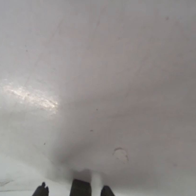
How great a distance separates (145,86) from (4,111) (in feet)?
0.248

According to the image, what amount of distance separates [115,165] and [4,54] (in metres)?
0.083

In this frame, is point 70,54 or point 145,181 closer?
point 70,54

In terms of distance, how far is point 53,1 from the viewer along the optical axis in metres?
0.063

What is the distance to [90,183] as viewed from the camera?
0.101 metres

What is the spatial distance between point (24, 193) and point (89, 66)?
101 millimetres

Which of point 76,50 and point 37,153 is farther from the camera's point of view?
point 37,153

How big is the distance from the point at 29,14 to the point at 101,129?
0.062 meters

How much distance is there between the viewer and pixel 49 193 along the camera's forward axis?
10.7 centimetres

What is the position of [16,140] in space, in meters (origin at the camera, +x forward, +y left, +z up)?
(0.091, 0.051, -0.024)

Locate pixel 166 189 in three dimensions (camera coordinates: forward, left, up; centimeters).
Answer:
(10.0, -4.0, -5.1)

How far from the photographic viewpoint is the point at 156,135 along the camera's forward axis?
0.087m

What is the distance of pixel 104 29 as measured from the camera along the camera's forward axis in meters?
0.067

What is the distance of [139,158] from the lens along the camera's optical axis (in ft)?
0.304

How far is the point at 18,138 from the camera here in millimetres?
90

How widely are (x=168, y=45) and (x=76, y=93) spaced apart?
1.71 inches

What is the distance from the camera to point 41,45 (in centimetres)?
7.0

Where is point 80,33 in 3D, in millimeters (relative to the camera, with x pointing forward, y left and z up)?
(68, 8, 25)

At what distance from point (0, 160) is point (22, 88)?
55mm

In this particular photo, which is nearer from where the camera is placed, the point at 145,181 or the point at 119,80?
the point at 119,80

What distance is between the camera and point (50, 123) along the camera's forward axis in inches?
3.38
